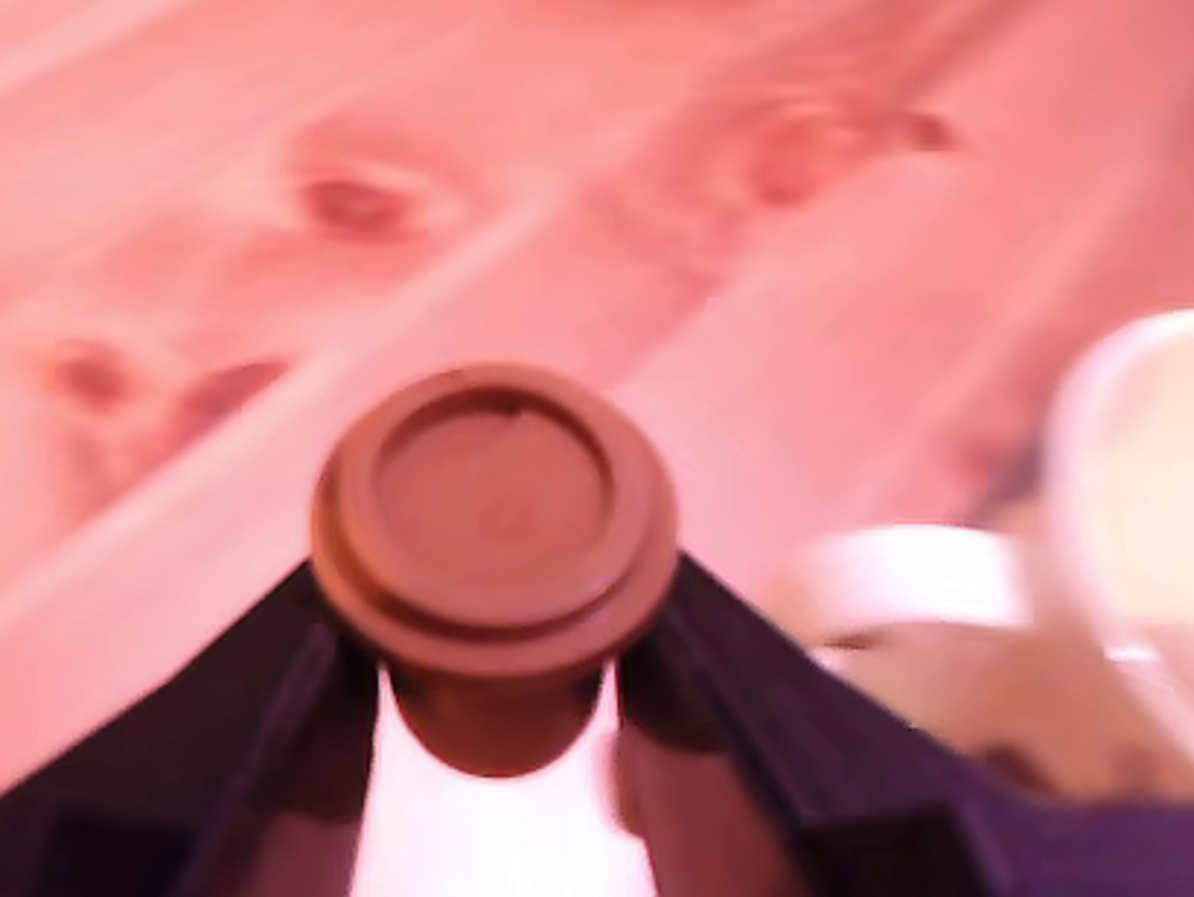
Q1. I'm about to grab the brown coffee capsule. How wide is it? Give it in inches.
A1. Somewhere near 1.1 in.

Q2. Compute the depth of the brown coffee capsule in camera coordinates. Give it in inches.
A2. I'd estimate 4.0 in.

